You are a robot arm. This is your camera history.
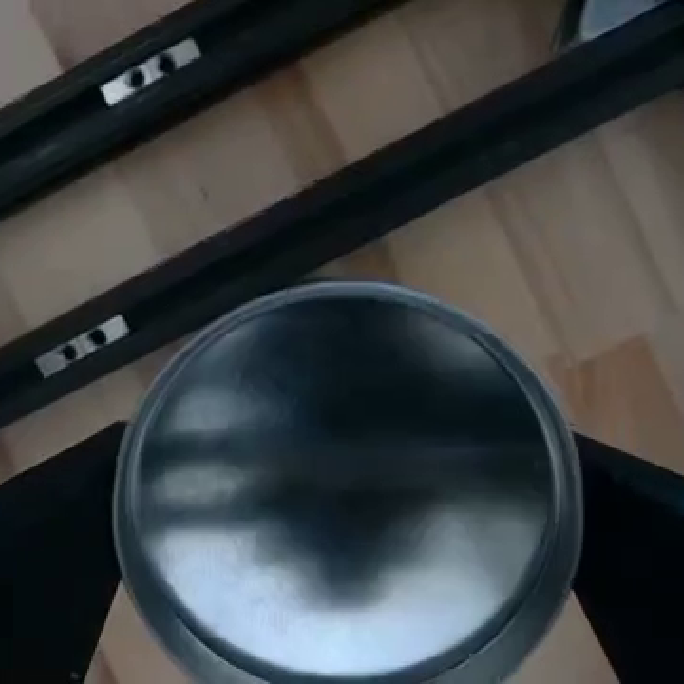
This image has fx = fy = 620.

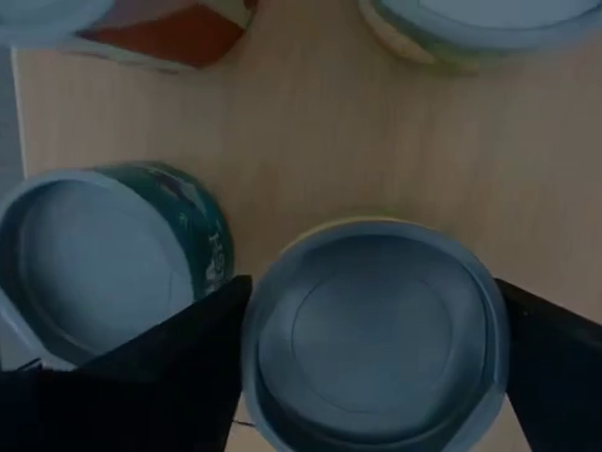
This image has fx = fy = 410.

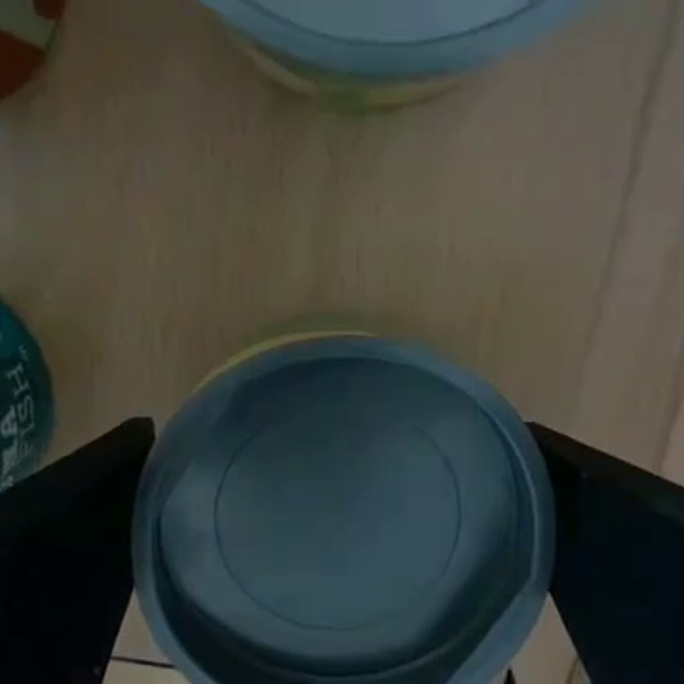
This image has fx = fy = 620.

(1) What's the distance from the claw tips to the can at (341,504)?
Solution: approx. 1.3 centimeters
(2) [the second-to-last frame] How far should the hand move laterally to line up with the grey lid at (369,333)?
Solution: left: 0.3 centimeters
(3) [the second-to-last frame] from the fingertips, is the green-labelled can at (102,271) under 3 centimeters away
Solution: no
